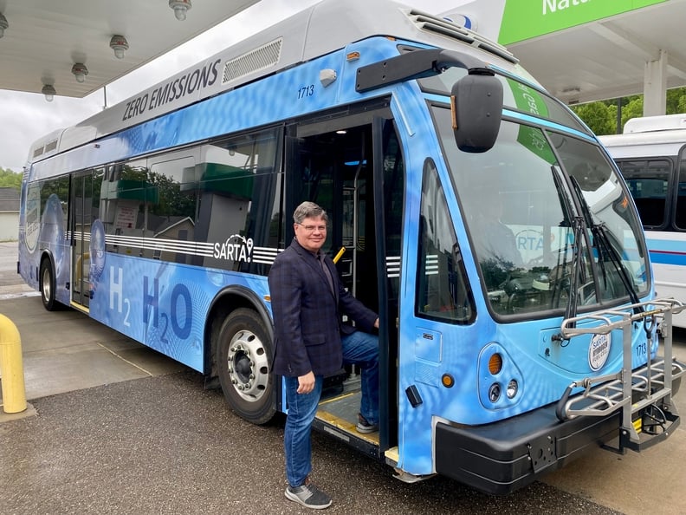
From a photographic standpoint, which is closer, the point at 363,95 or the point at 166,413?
the point at 363,95

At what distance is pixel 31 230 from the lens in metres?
11.1

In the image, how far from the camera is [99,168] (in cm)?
750

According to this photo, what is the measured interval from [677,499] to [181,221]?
4.70m

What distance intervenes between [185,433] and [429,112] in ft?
10.7

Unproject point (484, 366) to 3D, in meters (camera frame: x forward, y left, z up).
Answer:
(2.80, -0.74, -0.57)

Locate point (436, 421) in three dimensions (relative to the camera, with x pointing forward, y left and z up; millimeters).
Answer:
(2939, -510, -898)

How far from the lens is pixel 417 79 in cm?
311

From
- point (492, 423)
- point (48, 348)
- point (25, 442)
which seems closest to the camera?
point (492, 423)

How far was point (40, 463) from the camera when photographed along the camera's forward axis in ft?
13.1

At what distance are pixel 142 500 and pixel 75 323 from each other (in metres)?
6.54

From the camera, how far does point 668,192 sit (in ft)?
26.0

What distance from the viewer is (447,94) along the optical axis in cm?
321

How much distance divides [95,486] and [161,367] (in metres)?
2.97

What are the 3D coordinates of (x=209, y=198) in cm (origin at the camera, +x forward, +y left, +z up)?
(503, 125, 56)

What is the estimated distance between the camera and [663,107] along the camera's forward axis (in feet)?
38.5

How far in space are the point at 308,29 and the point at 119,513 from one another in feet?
11.7

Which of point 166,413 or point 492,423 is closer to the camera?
point 492,423

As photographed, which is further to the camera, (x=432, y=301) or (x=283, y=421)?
(x=283, y=421)

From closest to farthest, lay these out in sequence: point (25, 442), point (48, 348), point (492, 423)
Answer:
point (492, 423) → point (25, 442) → point (48, 348)

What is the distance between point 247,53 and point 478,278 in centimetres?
315

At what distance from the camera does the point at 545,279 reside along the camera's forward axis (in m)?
3.17

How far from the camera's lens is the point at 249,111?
4.55 metres
